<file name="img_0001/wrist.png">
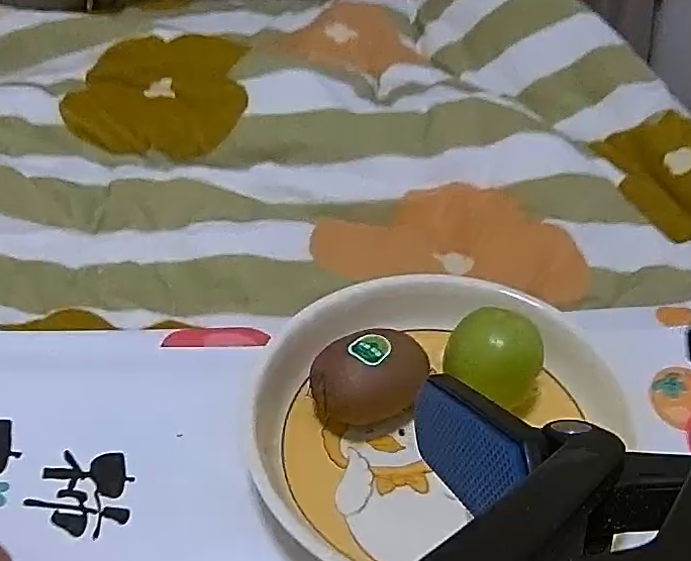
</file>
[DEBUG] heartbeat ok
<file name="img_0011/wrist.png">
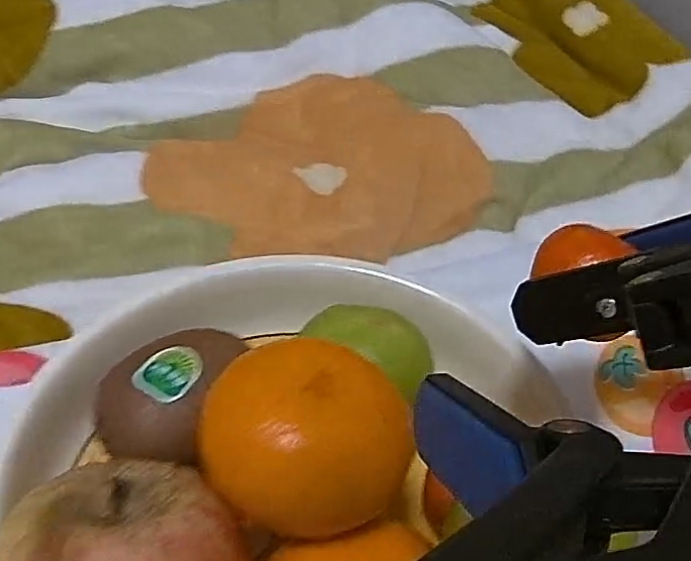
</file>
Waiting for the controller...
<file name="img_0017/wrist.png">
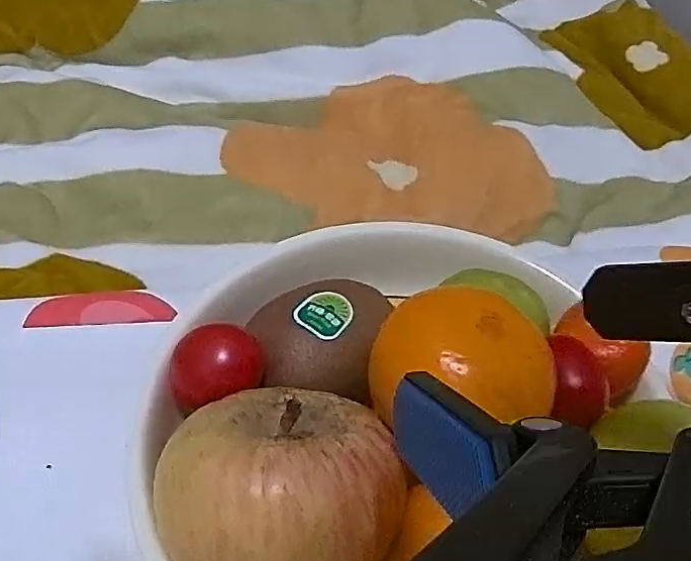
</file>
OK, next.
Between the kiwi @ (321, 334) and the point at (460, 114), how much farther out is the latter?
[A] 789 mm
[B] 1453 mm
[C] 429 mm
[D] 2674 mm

[C] 429 mm

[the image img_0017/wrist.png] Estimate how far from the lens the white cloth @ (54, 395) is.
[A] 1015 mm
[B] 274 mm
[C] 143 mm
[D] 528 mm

[B] 274 mm

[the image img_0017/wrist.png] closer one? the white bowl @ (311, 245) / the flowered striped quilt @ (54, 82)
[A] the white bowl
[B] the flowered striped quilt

[A] the white bowl

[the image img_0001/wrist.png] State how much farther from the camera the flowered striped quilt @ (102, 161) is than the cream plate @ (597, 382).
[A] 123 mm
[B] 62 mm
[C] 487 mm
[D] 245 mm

[C] 487 mm

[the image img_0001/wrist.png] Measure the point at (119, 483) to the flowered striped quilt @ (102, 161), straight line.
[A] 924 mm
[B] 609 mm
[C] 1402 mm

[B] 609 mm

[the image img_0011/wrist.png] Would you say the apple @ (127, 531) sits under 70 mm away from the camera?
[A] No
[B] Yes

[A] No

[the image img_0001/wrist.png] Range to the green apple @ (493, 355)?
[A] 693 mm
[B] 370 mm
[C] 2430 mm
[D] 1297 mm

[B] 370 mm

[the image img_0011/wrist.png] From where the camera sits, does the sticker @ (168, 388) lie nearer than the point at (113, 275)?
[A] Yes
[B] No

[A] Yes

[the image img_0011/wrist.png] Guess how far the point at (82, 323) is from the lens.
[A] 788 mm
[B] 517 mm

[B] 517 mm

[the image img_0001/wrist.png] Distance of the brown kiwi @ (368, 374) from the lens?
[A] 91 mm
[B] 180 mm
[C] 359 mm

[C] 359 mm

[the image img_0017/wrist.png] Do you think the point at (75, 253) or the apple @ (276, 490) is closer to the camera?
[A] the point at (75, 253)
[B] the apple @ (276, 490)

[B] the apple @ (276, 490)

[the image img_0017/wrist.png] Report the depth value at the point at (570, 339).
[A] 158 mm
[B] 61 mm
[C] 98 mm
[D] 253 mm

[D] 253 mm

